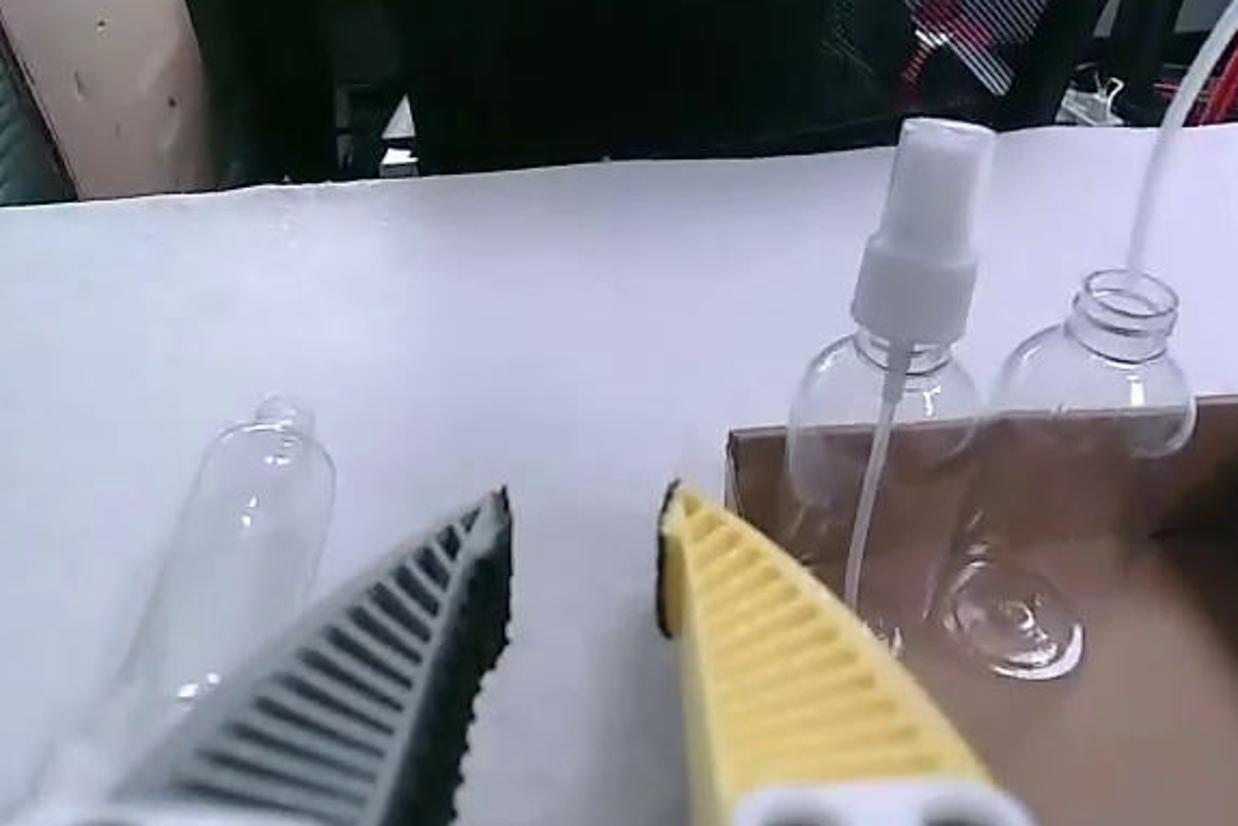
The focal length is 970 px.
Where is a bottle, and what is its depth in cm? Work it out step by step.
Pixel: (859, 477)
Endpoints: (813, 360), (978, 397)
Span in the image = sqrt((978 - 813)**2 + (397 - 360)**2) = 169 px
Actual span ~ 3.7 cm
Depth = focal length * actual span / span in the image = 970 * 3.7 / 169 = 21.2 cm
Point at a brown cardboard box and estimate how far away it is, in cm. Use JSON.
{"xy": [1146, 742], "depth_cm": 24.2}
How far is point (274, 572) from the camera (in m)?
0.29
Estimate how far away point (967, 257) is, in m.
0.19
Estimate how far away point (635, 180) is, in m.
0.48
